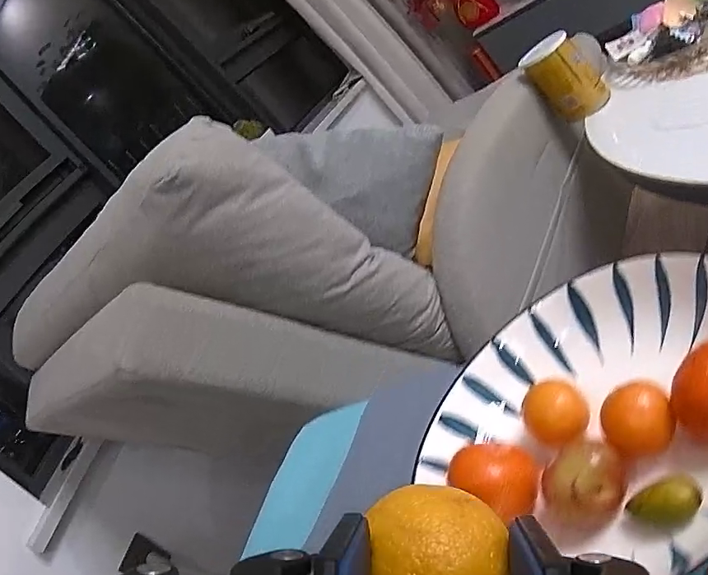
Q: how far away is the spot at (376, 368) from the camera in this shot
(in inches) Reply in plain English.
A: The camera is separated from the spot at (376, 368) by 24.9in.
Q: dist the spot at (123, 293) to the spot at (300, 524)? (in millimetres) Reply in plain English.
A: In the real scene, the spot at (123, 293) and the spot at (300, 524) are separated by 259mm, point to point.
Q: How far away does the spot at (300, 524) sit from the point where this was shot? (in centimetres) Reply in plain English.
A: The spot at (300, 524) is at a depth of 37.3cm.
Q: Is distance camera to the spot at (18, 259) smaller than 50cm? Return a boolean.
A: false
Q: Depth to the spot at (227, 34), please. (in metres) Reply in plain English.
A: The range from the camera to the spot at (227, 34) is 1.978m.
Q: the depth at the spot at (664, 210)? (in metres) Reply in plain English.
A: The camera is separated from the spot at (664, 210) by 1.272m.
